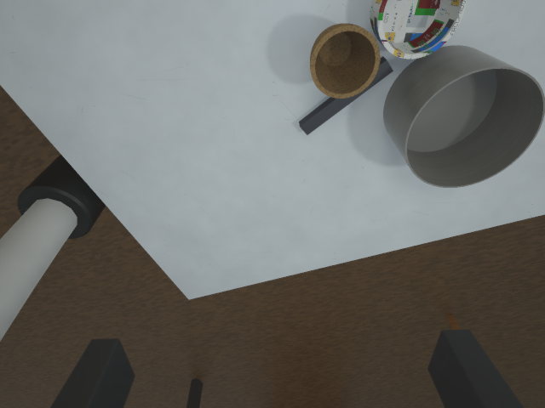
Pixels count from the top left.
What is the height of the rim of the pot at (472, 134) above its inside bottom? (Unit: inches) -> 2.8
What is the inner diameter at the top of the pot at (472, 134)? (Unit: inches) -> 4.5
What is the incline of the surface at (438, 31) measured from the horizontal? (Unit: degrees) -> 87
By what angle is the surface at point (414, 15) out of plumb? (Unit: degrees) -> 90
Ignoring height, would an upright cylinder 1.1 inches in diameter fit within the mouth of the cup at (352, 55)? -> Yes.
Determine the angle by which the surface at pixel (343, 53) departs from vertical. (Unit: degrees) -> 89
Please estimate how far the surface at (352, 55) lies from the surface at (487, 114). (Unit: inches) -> 6.7
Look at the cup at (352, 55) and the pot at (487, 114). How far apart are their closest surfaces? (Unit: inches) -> 1.7
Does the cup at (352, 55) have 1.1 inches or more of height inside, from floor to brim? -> Yes.
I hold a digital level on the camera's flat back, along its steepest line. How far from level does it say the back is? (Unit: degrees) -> 38
